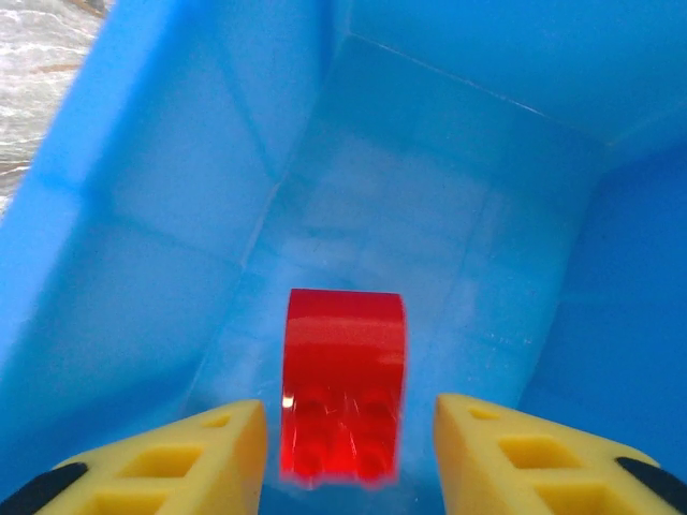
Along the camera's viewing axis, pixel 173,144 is 8.5 cm out.
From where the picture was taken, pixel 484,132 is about 18.0 cm away.
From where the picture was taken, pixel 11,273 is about 6.2 cm away.
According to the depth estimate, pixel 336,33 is 17.0 cm from the camera.
